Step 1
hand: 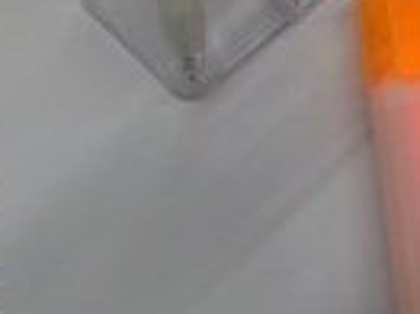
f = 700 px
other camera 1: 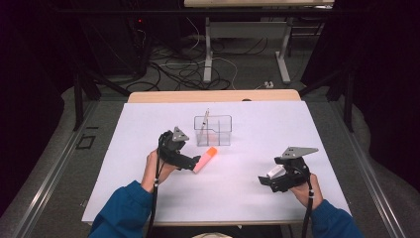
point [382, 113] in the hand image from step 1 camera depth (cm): 17.7
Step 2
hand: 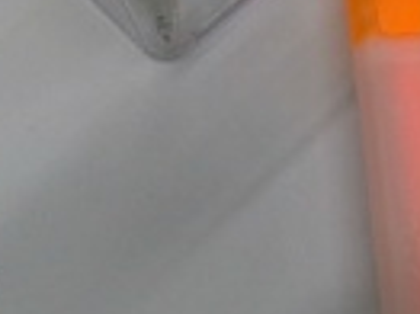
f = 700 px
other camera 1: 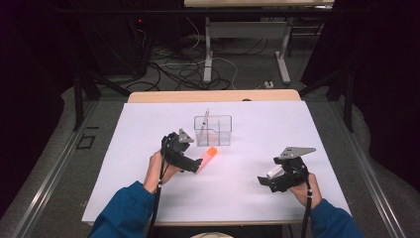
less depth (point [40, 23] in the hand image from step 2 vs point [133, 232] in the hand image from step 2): point [133, 232] in the hand image from step 2
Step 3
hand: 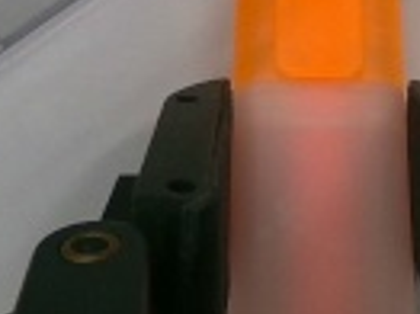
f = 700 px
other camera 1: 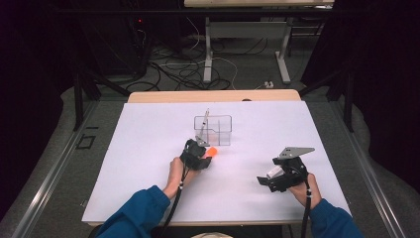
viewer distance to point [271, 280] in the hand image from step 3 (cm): 8.2
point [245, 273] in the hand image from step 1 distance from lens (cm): 18.1
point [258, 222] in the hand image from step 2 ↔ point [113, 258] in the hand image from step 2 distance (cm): 3.7
